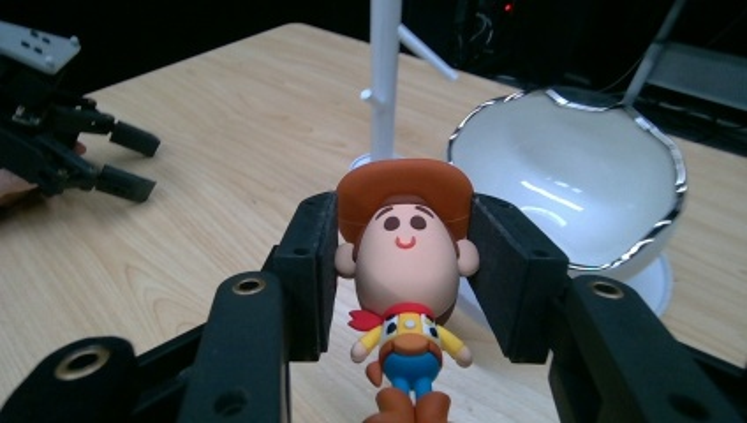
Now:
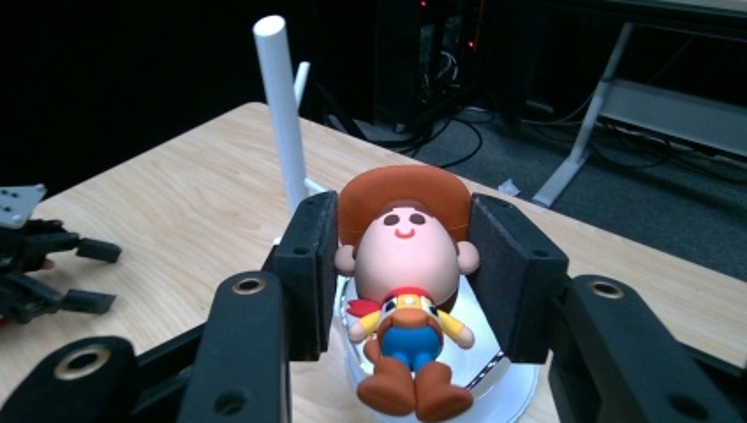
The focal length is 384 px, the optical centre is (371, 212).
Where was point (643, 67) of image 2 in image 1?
[697, 34]
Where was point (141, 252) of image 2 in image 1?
[181, 149]
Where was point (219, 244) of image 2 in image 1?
[268, 144]
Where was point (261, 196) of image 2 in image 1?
[312, 103]
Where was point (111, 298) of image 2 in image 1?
[151, 185]
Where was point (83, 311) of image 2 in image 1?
[120, 194]
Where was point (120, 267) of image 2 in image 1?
[158, 161]
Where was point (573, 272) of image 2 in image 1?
[684, 185]
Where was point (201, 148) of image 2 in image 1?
[241, 60]
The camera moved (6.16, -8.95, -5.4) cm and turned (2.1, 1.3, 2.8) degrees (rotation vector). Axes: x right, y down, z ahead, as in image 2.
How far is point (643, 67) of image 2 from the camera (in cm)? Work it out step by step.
Match in image 1: (697, 34)
Lens distortion: small
Without the rotation = (697, 34) rotated by (-2.1, -1.3, -2.8) degrees = (669, 39)
Parallax in y = 39 - 67 = -28 px
Pixels from centre = 39 - 212 = -173 px
Depth = (focal length · move down - pixels from centre · move ahead) / parallax = (384 · (-8.95) - (-173) · (-5.4)) / (-28) = (-3436.8 - 934.2) / (-28) = -4371 / (-28) = 156.1 cm
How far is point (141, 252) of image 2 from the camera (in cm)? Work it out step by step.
Match in image 1: (181, 149)
Lens distortion: small
Without the rotation = (181, 149) rotated by (-2.1, -1.3, -2.8) degrees = (168, 172)
Parallax in y = 172 - 252 = -80 px
Pixels from centre = 172 - 212 = -40 px
Depth = (focal length · move down - pixels from centre · move ahead) / parallax = (384 · (-8.95) - (-40) · (-5.4)) / (-80) = (-3436.8 - 216) / (-80) = -3652.8 / (-80) = 45.7 cm
